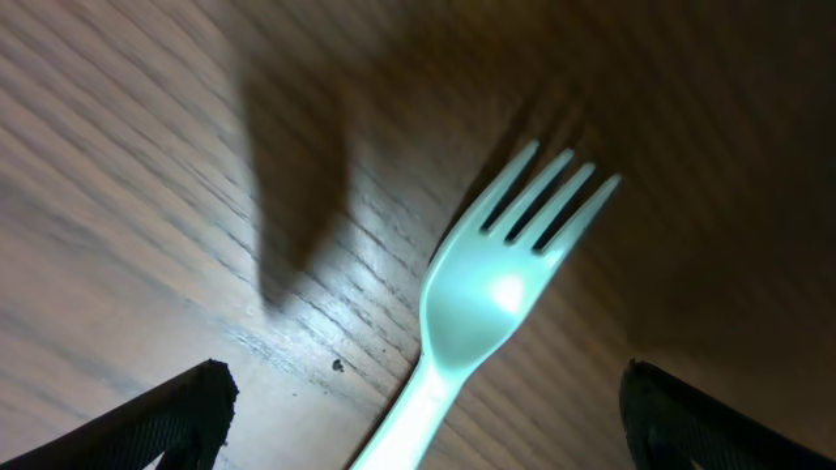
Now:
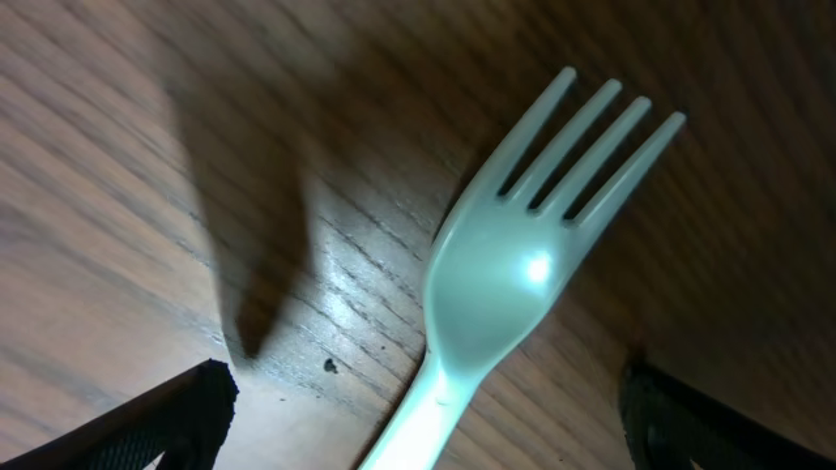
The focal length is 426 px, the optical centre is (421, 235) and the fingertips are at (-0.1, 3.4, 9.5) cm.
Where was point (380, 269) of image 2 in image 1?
[384, 284]
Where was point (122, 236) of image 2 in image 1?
[169, 251]
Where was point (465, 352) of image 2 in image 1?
[452, 356]
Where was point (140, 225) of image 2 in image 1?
[185, 243]
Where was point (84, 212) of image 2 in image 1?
[138, 230]
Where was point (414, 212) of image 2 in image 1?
[414, 238]
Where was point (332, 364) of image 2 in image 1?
[339, 364]
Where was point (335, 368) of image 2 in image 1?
[341, 368]
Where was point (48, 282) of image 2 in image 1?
[101, 288]
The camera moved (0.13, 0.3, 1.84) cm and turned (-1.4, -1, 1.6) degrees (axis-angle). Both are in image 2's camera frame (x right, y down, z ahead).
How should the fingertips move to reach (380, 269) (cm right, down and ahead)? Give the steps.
In image 1: (384, 284)
Lens distortion: small
Without the rotation = (384, 284) rotated by (1.4, 1, -1.6) degrees = (393, 274)
Disparity in x = 393 − 380 = 13 px
Pixels from centre = 393 − 421 = -28 px
Depth = (focal length × move right − pixels from centre × move ahead) ÷ disparity = (426 × 0.13 − (-28) × 1.84) ÷ 13 = (55.38 − (-51.52)) ÷ 13 = 106.9 ÷ 13 = 8.2 cm
Right of the camera = (x − centre x) × depth ÷ focal length = (380 − 421) × 8.2 ÷ 426 = -0.8 cm
Down from the camera = (y − centre y) × depth ÷ focal length = (269 − 235) × 8.2 ÷ 426 = 0.7 cm
Offset = (right, down, depth) − fingertips = (-0.8, 0.7, 8.2) − (-0.1, 3.4, 9.5) = (-0.7, -2.7, -1.3) cm
Between the fingers? no
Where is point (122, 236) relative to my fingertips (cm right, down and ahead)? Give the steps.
In image 1: (169, 251)
Lens distortion: small
Without the rotation = (169, 251) rotated by (1.4, 1, -1.6) degrees = (180, 247)
Disparity in x = 180 − 122 = 58 px
Pixels from centre = 180 − 421 = -241 px
Depth = (focal length × move right − pixels from centre × move ahead) ÷ disparity = (426 × 0.13 − (-241) × 1.84) ÷ 58 = (55.38 − (-443.44)) ÷ 58 = 498.82 ÷ 58 = 8.6 cm
Right of the camera = (x − centre x) × depth ÷ focal length = (122 − 421) × 8.6 ÷ 426 = -6.0 cm
Down from the camera = (y − centre y) × depth ÷ focal length = (236 − 235) × 8.6 ÷ 426 = 0.0 cm
Offset = (right, down, depth) − fingertips = (-6.0, 0.0, 8.6) − (-0.1, 3.4, 9.5) = (-5.9, -3.4, -0.9) cm
Between the fingers? no
